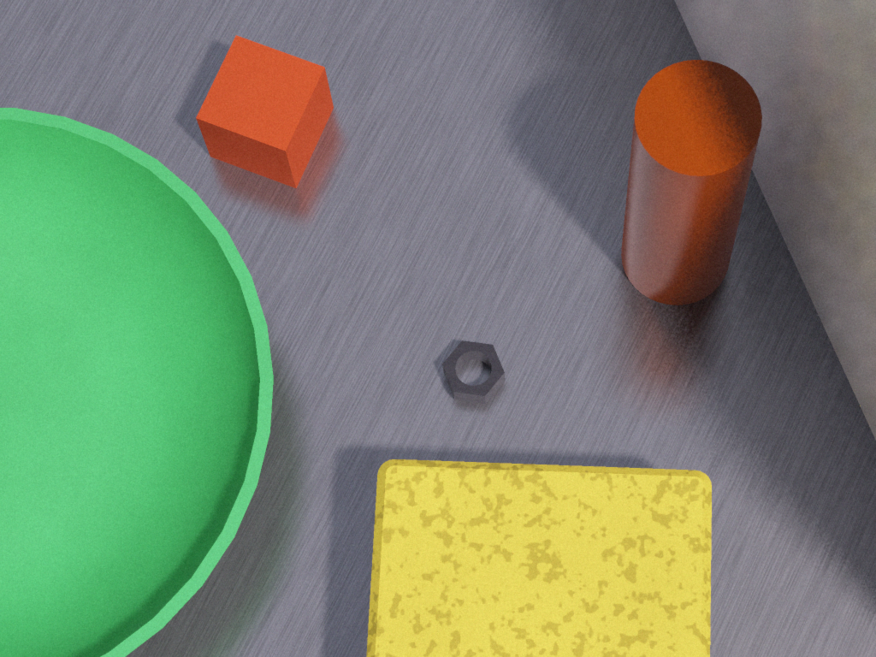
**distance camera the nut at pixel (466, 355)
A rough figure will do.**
Somewhere near 51 cm.

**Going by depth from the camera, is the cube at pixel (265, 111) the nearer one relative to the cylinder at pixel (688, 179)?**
no

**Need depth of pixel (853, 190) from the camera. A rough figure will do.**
I'd say 45 cm.

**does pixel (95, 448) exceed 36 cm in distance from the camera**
yes

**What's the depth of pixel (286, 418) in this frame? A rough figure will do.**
It's roughly 51 cm from the lens.

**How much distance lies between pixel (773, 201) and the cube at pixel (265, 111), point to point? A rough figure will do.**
It comes to 12 cm.

